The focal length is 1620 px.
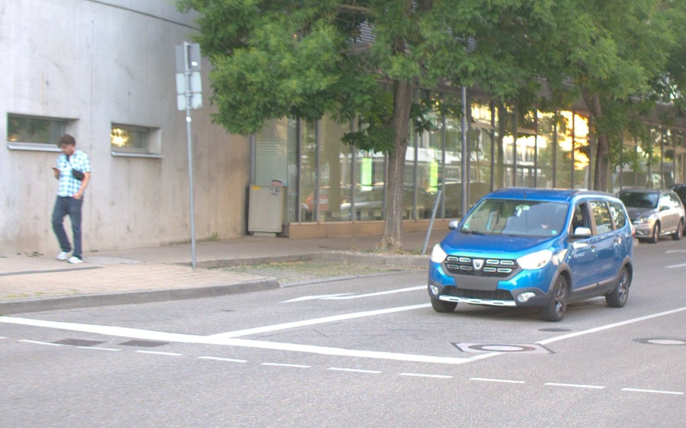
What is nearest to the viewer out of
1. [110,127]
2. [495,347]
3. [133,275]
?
[495,347]

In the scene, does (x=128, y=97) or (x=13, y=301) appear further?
(x=128, y=97)

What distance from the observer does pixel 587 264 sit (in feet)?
68.3

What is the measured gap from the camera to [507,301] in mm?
20421

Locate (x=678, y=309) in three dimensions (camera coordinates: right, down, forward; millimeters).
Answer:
(5059, 1435, 24415)

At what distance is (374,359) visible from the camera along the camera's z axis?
54.1 ft

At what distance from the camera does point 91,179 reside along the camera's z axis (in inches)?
973

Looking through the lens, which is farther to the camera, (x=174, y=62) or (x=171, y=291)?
(x=174, y=62)

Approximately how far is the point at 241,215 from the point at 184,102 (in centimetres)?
438

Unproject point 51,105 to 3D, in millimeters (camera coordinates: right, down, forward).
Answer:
(-4571, -1703, 25506)

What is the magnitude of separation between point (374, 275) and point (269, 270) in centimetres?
188

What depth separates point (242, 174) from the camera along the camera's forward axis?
33.8 metres

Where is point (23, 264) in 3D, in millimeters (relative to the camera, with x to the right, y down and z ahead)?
(-4735, 743, 24091)

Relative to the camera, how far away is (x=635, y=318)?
2246 centimetres

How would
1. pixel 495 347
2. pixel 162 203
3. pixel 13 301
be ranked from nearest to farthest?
pixel 495 347 → pixel 13 301 → pixel 162 203

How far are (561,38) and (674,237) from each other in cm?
1838

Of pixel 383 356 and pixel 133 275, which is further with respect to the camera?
pixel 133 275

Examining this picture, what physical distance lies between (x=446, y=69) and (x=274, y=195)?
8873mm

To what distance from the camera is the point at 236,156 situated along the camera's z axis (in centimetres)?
3326

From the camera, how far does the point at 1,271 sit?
74.8 ft

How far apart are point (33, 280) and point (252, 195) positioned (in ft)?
42.4

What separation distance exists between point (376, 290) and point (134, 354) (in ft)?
32.4

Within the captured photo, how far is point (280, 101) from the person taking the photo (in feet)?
89.1
